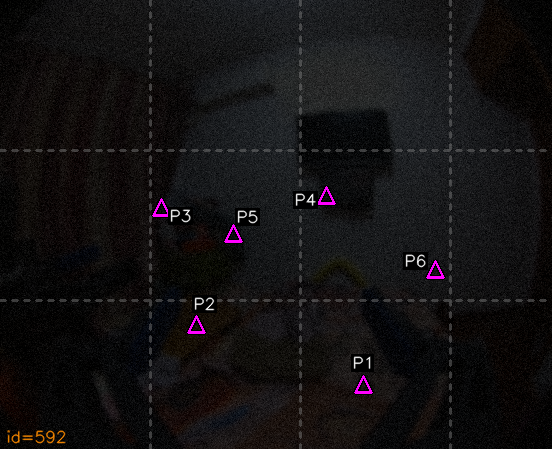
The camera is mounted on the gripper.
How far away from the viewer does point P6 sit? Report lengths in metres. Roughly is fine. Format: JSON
{"answer_m": 1.3}
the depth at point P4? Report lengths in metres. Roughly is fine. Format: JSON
{"answer_m": 1.6}
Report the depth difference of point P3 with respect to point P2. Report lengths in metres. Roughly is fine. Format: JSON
{"answer_m": 1.1}
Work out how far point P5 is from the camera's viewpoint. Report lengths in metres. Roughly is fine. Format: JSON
{"answer_m": 1.8}
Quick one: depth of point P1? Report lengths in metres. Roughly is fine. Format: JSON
{"answer_m": 0.4}
